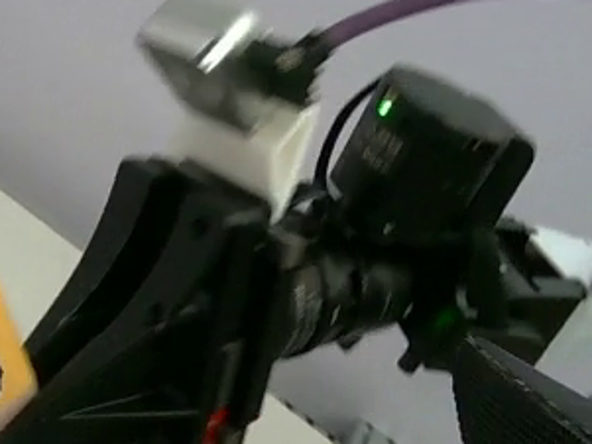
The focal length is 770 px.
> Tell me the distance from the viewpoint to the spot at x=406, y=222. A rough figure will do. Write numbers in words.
thirty-one centimetres
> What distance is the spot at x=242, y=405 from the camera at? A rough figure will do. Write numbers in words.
twenty-eight centimetres
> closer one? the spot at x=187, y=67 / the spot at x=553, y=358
the spot at x=187, y=67
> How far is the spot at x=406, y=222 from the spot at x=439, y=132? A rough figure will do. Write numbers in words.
four centimetres
